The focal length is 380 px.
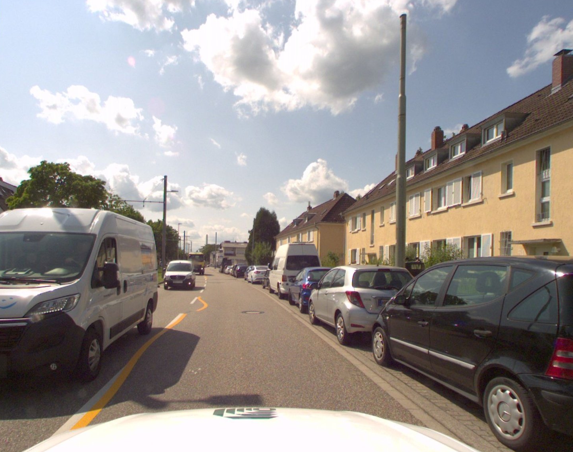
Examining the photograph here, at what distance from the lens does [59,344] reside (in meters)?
4.39

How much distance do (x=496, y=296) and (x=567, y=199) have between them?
44.1ft

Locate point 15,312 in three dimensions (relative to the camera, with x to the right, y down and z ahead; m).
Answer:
(-3.17, 0.98, 4.05)

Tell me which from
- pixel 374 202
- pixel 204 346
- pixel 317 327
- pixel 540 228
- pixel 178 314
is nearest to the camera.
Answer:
pixel 204 346

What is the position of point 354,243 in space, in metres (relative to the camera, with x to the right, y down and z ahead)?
(5.74, 1.62, 35.22)

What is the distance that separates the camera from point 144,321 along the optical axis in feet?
27.0

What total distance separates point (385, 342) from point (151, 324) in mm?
5262

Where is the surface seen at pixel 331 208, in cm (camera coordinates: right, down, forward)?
(498, -191, 4650)

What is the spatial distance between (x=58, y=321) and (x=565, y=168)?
16.5m

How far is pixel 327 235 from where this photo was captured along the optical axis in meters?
44.8

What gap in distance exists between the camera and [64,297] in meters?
4.79

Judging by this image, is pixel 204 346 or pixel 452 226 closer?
pixel 204 346

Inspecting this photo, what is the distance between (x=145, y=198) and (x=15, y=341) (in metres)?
34.5

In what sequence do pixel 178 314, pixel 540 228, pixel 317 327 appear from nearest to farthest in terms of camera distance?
1. pixel 317 327
2. pixel 178 314
3. pixel 540 228

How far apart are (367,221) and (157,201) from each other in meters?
19.7

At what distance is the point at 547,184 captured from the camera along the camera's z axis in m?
15.9

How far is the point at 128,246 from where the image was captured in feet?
21.5

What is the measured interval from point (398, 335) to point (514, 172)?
47.5 feet

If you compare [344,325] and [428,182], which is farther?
[428,182]

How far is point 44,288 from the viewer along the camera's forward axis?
4611mm

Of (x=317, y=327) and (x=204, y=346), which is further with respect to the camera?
(x=317, y=327)

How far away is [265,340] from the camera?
7474 millimetres

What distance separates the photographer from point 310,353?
21.0ft
